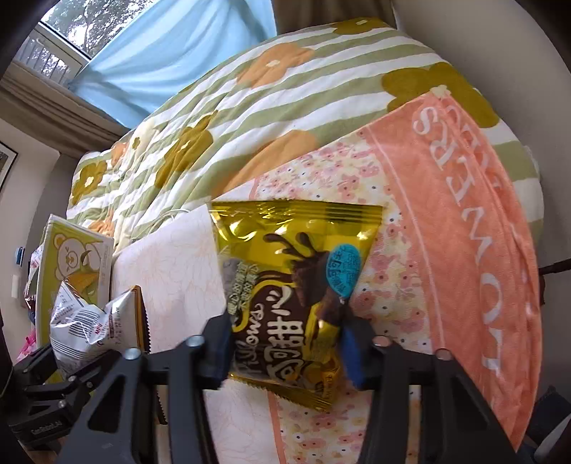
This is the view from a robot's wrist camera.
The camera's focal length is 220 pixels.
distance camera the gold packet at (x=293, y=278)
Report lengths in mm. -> ~93 mm.
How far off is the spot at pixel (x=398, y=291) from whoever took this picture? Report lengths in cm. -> ~11.3 cm.
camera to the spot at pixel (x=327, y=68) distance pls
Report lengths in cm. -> ~48.4 cm.
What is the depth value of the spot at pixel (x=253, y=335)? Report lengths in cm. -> ~8.6 cm.
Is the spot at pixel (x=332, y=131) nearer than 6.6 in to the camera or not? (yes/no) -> No.
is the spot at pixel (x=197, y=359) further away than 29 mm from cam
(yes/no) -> Yes.
